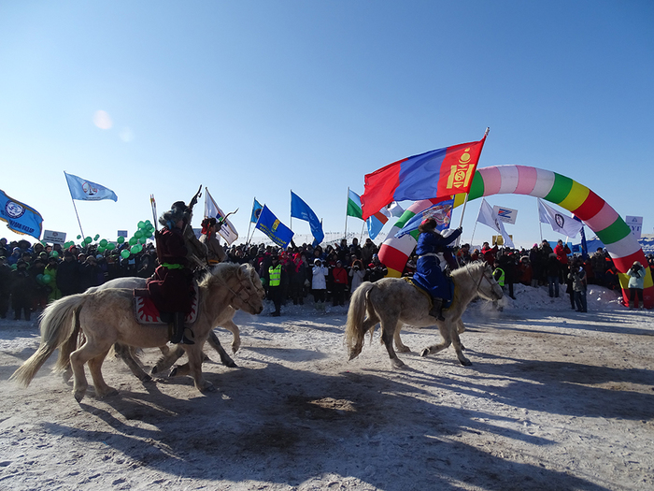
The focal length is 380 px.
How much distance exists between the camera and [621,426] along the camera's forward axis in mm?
4574

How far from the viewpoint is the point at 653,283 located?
1478 cm

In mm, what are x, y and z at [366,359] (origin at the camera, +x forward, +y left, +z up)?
(7797, -811, -2327)

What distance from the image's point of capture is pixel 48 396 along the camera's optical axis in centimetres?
550

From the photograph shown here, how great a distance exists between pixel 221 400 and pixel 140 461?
172 centimetres

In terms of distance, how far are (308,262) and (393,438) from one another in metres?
12.3

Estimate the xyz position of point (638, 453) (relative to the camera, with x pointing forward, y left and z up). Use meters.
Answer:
(3.93, -3.20, -2.13)

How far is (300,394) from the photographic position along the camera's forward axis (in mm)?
5746

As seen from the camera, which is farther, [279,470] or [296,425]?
[296,425]

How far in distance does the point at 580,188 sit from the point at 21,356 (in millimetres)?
16975

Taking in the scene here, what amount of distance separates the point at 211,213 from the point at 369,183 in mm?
9392

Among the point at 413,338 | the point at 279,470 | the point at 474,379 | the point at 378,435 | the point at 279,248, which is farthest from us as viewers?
the point at 279,248

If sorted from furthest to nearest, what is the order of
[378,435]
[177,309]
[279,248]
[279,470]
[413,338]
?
[279,248], [413,338], [177,309], [378,435], [279,470]

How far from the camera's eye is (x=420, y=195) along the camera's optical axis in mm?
10469

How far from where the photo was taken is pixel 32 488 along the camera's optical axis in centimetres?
327

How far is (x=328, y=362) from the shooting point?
24.8 ft

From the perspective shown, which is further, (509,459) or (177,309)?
(177,309)

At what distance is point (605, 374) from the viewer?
22.3 feet

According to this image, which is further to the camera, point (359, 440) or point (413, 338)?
point (413, 338)

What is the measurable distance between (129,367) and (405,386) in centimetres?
454

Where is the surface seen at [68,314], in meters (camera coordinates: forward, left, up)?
(5.28, 3.57, -0.96)

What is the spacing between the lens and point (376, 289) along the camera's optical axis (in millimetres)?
7531

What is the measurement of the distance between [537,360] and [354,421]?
16.3ft
